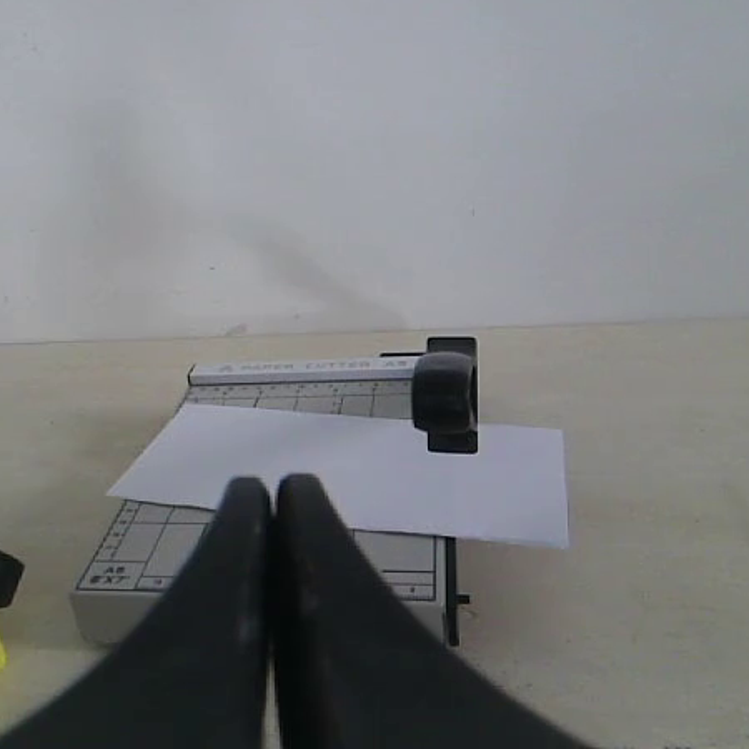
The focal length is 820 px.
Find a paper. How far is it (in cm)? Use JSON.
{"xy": [503, 491], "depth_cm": 42.0}
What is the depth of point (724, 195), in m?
0.608
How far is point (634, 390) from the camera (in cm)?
57.0
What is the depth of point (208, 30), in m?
0.626
